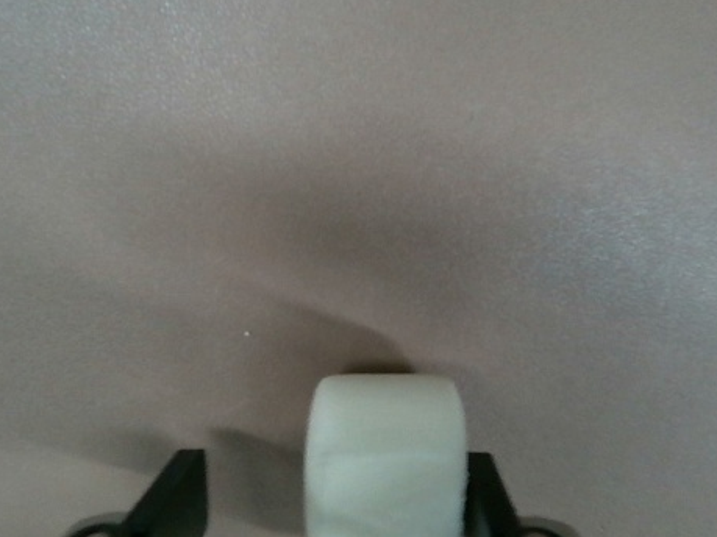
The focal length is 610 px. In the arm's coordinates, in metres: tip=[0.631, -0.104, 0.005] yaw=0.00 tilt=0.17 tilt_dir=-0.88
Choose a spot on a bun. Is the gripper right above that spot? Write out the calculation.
Bun: at (385, 490)
Spot straight below the gripper: (332, 500)
Gap right in the image ≈ 0.011 m
Gap up in the image ≈ 0.020 m
Image right, in the arm's axes = (cos(yaw), sin(yaw)) = (cos(0.00), sin(0.00)) = (1.000, 0.000)
Image up, in the arm's axes = (-sin(yaw), cos(yaw)) = (0.000, 1.000)
Move = gap right × image right + gap up × image up = 0.011 × (1.000, 0.000) + 0.020 × (0.000, 1.000) = (0.011, 0.020) m
Target = tip + move = (0.631, -0.104) + (0.011, 0.020) = (0.642, -0.084) m
Distance to move = √(0.011² + 0.020²) = 0.023 m
Lined up (within 0.02 m)? 0.023 ≥ 0.02, so no
